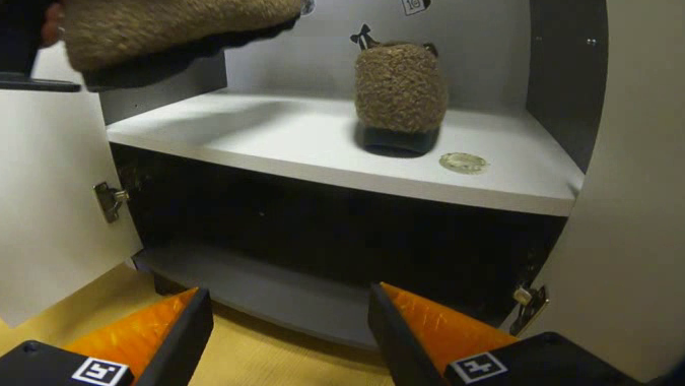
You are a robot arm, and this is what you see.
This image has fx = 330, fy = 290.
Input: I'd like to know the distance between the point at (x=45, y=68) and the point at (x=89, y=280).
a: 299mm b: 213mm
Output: a
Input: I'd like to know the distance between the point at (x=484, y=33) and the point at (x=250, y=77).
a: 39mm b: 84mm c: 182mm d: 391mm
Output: d
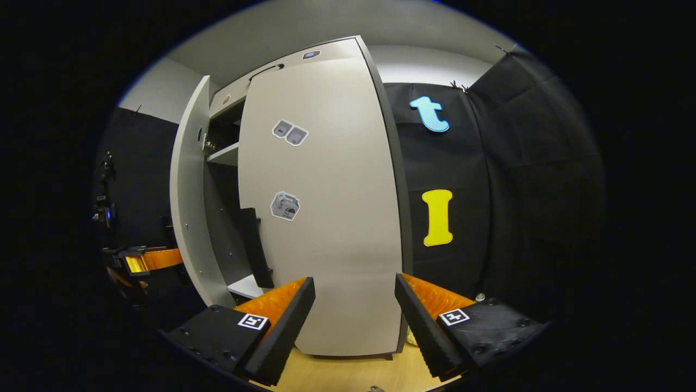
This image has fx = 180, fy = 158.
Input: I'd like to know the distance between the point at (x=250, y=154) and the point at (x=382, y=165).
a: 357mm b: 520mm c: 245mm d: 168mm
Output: c
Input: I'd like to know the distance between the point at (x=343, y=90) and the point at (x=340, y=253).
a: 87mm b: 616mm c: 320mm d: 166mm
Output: c
